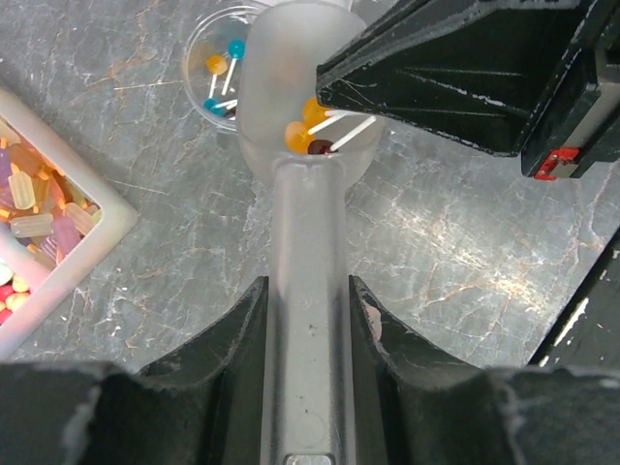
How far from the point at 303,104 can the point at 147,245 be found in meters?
0.208

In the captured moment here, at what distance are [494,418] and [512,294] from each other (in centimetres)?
33.4

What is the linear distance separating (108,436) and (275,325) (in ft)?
0.283

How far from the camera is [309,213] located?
5.52 inches

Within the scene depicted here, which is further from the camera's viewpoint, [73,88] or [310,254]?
[73,88]

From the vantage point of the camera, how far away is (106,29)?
1.085 feet

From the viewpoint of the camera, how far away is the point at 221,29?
33.1 centimetres

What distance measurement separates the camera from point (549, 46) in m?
0.120

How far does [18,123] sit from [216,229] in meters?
0.150

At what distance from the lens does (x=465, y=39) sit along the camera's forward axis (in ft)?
0.417

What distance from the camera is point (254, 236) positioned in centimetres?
33.0

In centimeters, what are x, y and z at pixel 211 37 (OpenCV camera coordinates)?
(-7.8, -15.4, 33.1)

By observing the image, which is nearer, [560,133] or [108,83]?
[560,133]

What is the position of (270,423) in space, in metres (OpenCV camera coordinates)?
(-0.010, 0.050, 0.109)

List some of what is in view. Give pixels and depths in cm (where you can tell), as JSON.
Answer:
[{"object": "round dish", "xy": [193, 58], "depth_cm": 33.0}, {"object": "frosted scoop", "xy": [309, 58]}]

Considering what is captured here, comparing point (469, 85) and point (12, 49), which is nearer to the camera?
point (469, 85)

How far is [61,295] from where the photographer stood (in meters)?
0.316

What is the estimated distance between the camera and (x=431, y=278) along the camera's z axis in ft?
1.082
